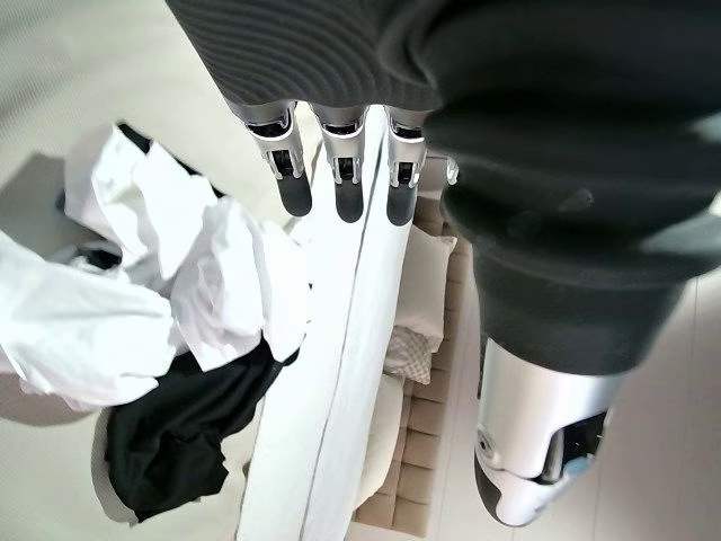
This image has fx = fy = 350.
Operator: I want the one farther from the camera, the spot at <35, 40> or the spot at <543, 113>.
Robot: The spot at <35, 40>
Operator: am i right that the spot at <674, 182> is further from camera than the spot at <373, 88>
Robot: No
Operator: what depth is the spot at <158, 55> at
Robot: Around 0.358 m
